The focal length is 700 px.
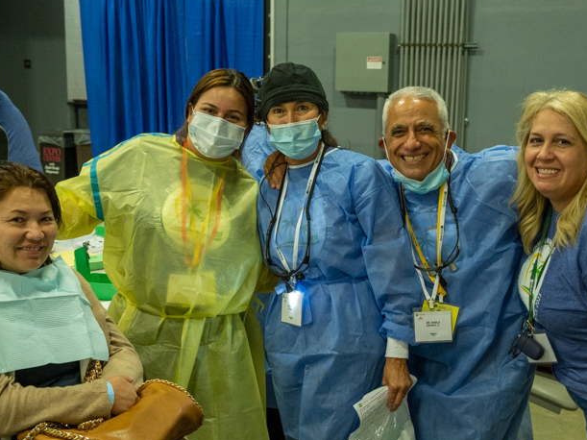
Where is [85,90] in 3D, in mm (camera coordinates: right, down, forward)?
(-2175, -1344, 7417)

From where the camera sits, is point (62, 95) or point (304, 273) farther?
point (62, 95)

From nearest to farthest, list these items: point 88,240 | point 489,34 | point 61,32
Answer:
point 88,240, point 489,34, point 61,32

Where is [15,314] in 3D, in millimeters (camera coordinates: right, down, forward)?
(-602, 206, 1522)

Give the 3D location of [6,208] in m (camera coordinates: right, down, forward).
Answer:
(-0.62, -0.02, 1.53)

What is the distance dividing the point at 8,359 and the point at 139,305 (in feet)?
1.76

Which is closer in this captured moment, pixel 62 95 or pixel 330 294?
pixel 330 294

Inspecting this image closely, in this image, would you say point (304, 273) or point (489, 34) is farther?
point (489, 34)

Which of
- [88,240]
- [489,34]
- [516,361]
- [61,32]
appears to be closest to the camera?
[516,361]

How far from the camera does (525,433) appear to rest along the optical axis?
6.67 ft

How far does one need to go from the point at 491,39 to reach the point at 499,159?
13.8ft

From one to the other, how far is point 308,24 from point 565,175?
4935mm

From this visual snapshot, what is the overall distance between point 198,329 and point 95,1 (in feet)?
14.7

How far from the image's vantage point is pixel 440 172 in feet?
5.64

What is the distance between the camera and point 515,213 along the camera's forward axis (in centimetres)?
165

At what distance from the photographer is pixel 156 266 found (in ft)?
6.24

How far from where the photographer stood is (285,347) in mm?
1821

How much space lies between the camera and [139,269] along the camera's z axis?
1.91m

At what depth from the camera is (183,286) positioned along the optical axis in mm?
1901

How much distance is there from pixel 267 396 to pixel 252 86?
1.05 metres

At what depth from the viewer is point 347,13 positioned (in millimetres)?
5926

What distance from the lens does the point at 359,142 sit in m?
6.08

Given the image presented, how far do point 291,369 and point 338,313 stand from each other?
0.21m
